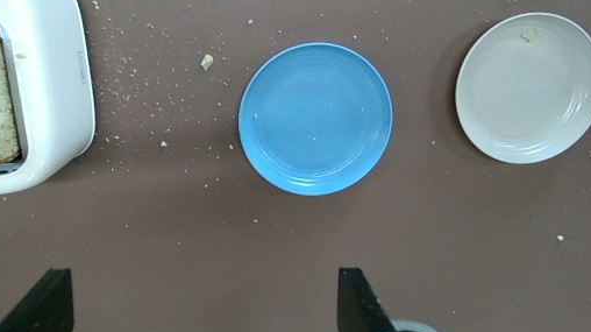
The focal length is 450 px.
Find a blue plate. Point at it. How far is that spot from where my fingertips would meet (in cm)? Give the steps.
Where the fingertips would meet: pixel (207, 278), depth ≈ 16.4 cm
Blue plate: pixel (315, 113), depth ≈ 59.2 cm
Ahead = object depth − fingertip depth = 59.2 − 16.4 = 42.8 cm
Right of the fingertips ≈ 11.6 cm
Down from the fingertips ≈ -5.4 cm
Distance = √(ahead² + right² + down²) = √(42.8² + 11.6² + (-5.4)²) = 44.7 cm
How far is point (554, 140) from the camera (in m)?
0.598
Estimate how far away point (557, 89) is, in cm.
59.5
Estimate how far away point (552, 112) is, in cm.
59.9
